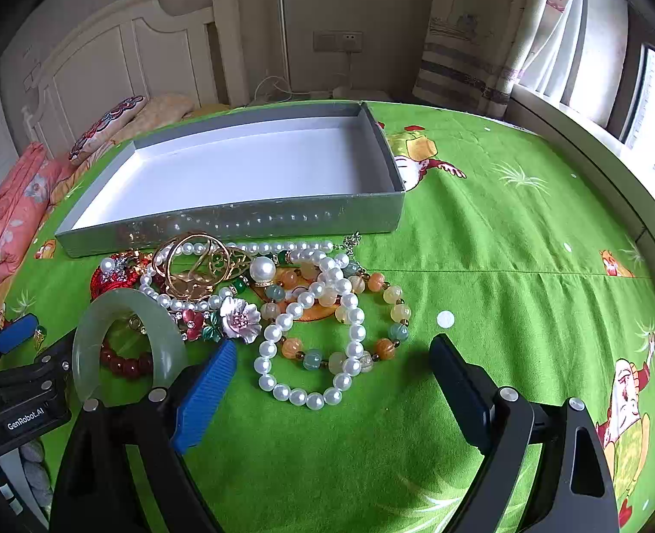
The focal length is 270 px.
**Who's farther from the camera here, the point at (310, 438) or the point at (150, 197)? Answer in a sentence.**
When the point at (310, 438) and the point at (150, 197) are compared by camera distance, the farther is the point at (150, 197).

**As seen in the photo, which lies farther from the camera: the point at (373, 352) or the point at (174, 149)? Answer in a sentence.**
Of the point at (373, 352) and the point at (174, 149), the camera is farther from the point at (174, 149).

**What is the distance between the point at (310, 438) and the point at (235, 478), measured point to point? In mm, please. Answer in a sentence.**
distance from the point at (310, 438) to the point at (235, 478) is roughly 39 millimetres

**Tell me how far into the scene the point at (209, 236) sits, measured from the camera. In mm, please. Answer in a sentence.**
Looking through the camera, the point at (209, 236) is about 138 millimetres away.

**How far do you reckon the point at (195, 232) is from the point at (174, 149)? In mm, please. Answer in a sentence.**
The point at (195, 232) and the point at (174, 149) sit about 194 millimetres from each other.

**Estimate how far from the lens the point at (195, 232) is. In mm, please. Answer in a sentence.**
Seen from the camera, the point at (195, 232) lies at a depth of 143 millimetres.

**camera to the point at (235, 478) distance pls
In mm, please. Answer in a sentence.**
The z-distance from the camera to the point at (235, 478) is 80 millimetres.

